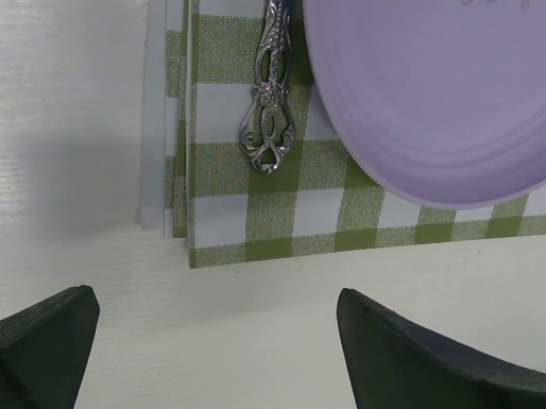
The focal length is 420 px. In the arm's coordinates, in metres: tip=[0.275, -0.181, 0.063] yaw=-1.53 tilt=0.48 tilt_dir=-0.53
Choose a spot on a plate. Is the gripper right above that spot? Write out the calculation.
Plate: pixel (439, 82)
Going straight down, the gripper lands at: (189, 234)
Error right in the image: about 0.116 m
Error up in the image: about 0.063 m
Image right, in the arm's axes = (cos(yaw), sin(yaw)) = (cos(-1.53), sin(-1.53)) = (0.041, -0.999)
Image up, in the arm's axes = (-sin(yaw), cos(yaw)) = (0.999, 0.041)
Move = error right * image right + error up * image up = 0.116 * (0.041, -0.999) + 0.063 * (0.999, 0.041) = (0.068, -0.113) m
Target = tip + move = (0.275, -0.181) + (0.068, -0.113) = (0.343, -0.294) m
Distance to move = sqrt(0.068^2 + (-0.113)^2) = 0.132 m
Lined up (within 0.02 m)? 0.132 >= 0.02, so no
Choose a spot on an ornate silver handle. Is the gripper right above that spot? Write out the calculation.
Ornate silver handle: pixel (269, 106)
Going straight down, the gripper lands at: (189, 234)
Error right in the image: about 0.035 m
Error up in the image: about 0.056 m
Image right, in the arm's axes = (cos(yaw), sin(yaw)) = (cos(-1.53), sin(-1.53)) = (0.041, -0.999)
Image up, in the arm's axes = (-sin(yaw), cos(yaw)) = (0.999, 0.041)
Move = error right * image right + error up * image up = 0.035 * (0.041, -0.999) + 0.056 * (0.999, 0.041) = (0.057, -0.033) m
Target = tip + move = (0.275, -0.181) + (0.057, -0.033) = (0.332, -0.214) m
Distance to move = sqrt(0.057^2 + (-0.033)^2) = 0.066 m
Lined up (within 0.02 m)? 0.066 >= 0.02, so no
